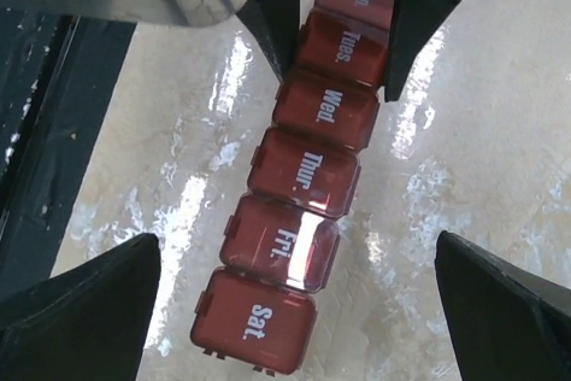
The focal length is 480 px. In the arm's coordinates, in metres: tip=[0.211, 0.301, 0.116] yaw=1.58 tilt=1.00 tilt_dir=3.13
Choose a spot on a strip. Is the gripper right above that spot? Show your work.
Strip: at (304, 174)
Going straight down, the gripper lands at: (295, 244)
Offset right in the picture ≈ 0.003 m
Offset up in the picture ≈ 0.026 m
Picture right, in the arm's axes = (cos(yaw), sin(yaw)) = (cos(1.58), sin(1.58)) = (-0.009, 1.000)
Picture up, in the arm's axes = (-sin(yaw), cos(yaw)) = (-1.000, -0.009)
Move = offset right × picture right + offset up × picture up = 0.003 × (-0.009, 1.000) + 0.026 × (-1.000, -0.009) = (-0.026, 0.003) m
New position = tip + move = (0.211, 0.301) + (-0.026, 0.003) = (0.185, 0.304) m
Distance to move = √((-0.026)² + 0.003²) = 0.026 m
Lined up (within 0.02 m)? 0.026 ≥ 0.02, so no
